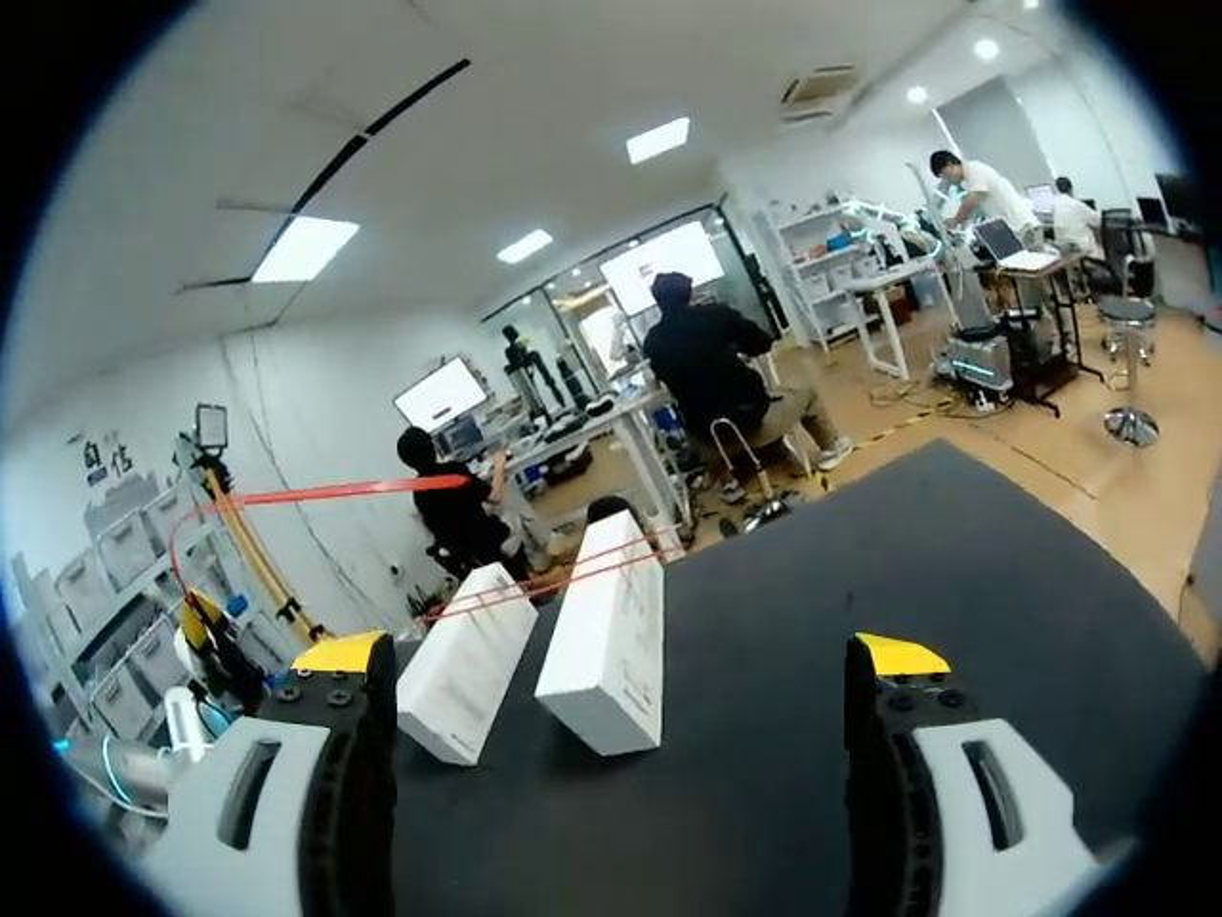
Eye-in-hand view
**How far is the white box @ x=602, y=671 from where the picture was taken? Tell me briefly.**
Approximately 27.8 cm.

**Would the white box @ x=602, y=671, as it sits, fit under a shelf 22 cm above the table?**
Yes.

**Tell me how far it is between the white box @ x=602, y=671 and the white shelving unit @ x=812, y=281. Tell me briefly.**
Close to 460.5 cm.

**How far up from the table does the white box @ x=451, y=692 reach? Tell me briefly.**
I'd say 11.2 cm.

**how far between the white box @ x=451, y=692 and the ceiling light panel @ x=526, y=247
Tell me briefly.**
Somewhere around 487.0 cm.

